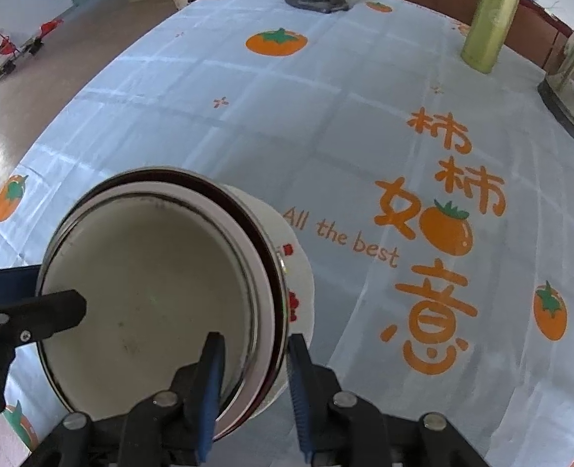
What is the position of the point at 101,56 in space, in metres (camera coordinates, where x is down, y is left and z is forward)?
(-1.699, 1.615, 2.033)

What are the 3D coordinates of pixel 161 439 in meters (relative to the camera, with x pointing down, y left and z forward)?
(0.050, 0.030, 0.056)

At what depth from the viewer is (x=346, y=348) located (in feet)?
0.68

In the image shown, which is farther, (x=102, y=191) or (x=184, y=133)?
(x=184, y=133)

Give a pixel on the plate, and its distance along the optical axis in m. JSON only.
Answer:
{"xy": [301, 284], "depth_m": 0.188}

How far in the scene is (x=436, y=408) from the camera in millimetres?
183

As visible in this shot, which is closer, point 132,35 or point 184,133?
point 184,133

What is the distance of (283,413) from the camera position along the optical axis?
188 millimetres

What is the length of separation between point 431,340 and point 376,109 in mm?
244

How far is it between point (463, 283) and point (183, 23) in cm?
60.2

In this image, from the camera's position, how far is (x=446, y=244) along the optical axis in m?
0.24

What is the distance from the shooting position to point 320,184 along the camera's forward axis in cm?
26.9

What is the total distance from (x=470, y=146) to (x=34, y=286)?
40.8cm

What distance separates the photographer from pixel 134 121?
32.4cm

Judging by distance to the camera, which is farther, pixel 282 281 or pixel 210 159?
pixel 210 159

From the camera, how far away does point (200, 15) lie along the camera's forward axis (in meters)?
0.46

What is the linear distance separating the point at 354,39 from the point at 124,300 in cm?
45.8

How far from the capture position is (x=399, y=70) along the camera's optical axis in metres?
0.35
